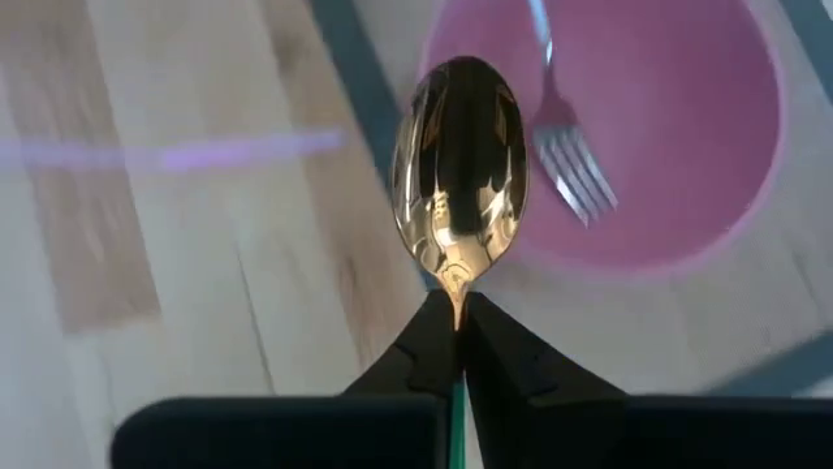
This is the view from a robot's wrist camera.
Input: Estimate the true distance between the silver fork at (569, 155) and the gold spoon at (458, 162). Report lengths in cm. Just the number.
Output: 14
Input: For this image, determine the depth of the silver fork. Report lengths in cm. Just the number.
Output: 22
Input: Could you tell me the width of the gold spoon (cm)? Just the number.
Output: 3
Input: what depth is the pink bowl at
Report lengths in cm. Just the number.
Output: 22
